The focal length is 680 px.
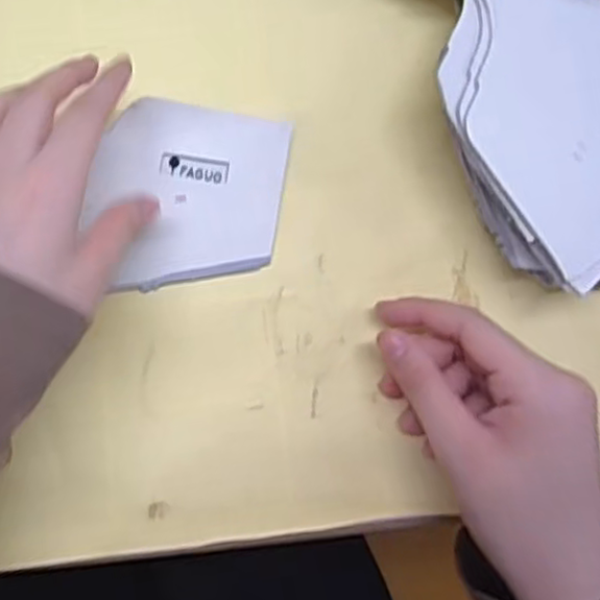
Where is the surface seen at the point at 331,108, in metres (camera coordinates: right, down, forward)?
(0.016, -0.102, 0.360)

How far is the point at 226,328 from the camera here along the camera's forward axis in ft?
1.150

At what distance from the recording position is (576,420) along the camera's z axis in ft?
1.074

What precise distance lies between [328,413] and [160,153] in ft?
0.493

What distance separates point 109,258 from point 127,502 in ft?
0.422

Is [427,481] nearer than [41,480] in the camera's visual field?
No

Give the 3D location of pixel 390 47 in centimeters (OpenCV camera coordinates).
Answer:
(4.9, -13.7, 36.6)

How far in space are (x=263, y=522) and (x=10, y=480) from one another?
0.395ft

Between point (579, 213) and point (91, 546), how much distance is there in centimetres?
26.9

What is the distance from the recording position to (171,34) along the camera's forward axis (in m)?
0.345

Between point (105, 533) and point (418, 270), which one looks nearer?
point (105, 533)

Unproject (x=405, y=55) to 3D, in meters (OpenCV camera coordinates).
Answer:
(0.056, -0.132, 0.367)

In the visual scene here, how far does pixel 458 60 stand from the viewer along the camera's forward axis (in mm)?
329

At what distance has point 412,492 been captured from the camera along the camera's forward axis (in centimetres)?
36.8

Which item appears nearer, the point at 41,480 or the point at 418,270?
the point at 41,480

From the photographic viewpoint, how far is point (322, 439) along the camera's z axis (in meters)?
0.362

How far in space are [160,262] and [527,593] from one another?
0.199m

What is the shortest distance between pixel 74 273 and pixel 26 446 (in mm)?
122

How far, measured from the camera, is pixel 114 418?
340 millimetres

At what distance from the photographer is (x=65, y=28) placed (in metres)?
0.331

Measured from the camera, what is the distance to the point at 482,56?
330 mm
